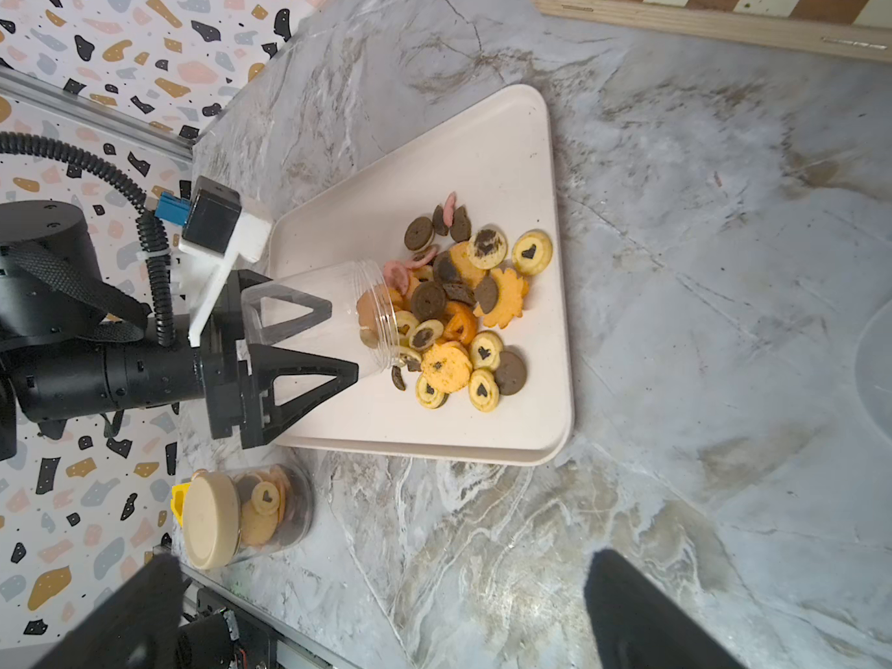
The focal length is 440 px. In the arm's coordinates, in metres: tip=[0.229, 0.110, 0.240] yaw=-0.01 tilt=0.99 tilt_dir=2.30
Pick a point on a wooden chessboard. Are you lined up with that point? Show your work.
Wooden chessboard: pixel (890, 0)
Where the gripper would land if it went straight down: (668, 482)
Offset right in the image ~ 0.113 m
Offset up in the image ~ 0.198 m
Image right, in the arm's axes = (cos(yaw), sin(yaw)) = (cos(-0.01), sin(-0.01)) = (1.000, -0.010)
Image up, in the arm's axes = (-sin(yaw), cos(yaw)) = (0.010, 1.000)
Move = offset right * image right + offset up * image up = 0.113 * (1.000, -0.010) + 0.198 * (0.010, 1.000) = (0.115, 0.197) m
New position = tip + move = (0.229, 0.110) + (0.115, 0.197) = (0.344, 0.307) m
Distance to move = sqrt(0.115**2 + 0.197**2) = 0.228 m
Lined up (within 0.02 m)? 0.228 >= 0.02, so no
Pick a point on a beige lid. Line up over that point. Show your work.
Beige lid: pixel (211, 500)
Where the gripper would land if it went straight down: (668, 482)
Offset right in the image ~ -0.349 m
Offset up in the image ~ -0.036 m
Image right, in the arm's axes = (cos(yaw), sin(yaw)) = (cos(-0.01), sin(-0.01)) = (1.000, -0.010)
Image up, in the arm's axes = (-sin(yaw), cos(yaw)) = (0.010, 1.000)
Move = offset right * image right + offset up * image up = -0.349 * (1.000, -0.010) + (-0.036) * (0.010, 1.000) = (-0.349, -0.033) m
New position = tip + move = (0.229, 0.110) + (-0.349, -0.033) = (-0.120, 0.077) m
Distance to move = sqrt((-0.349)**2 + (-0.033)**2) = 0.351 m
Already lined up (within 0.02 m)? 0.351 >= 0.02, so no
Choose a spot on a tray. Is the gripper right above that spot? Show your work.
Tray: pixel (483, 157)
Where the gripper would land if it went straight down: (668, 482)
Offset right in the image ~ -0.104 m
Offset up in the image ~ 0.232 m
Image right, in the arm's axes = (cos(yaw), sin(yaw)) = (cos(-0.01), sin(-0.01)) = (1.000, -0.010)
Image up, in the arm's axes = (-sin(yaw), cos(yaw)) = (0.010, 1.000)
Move = offset right * image right + offset up * image up = -0.104 * (1.000, -0.010) + 0.232 * (0.010, 1.000) = (-0.102, 0.233) m
New position = tip + move = (0.229, 0.110) + (-0.102, 0.233) = (0.127, 0.343) m
Distance to move = sqrt((-0.102)**2 + 0.233**2) = 0.254 m
Lined up (within 0.02 m)? 0.254 >= 0.02, so no
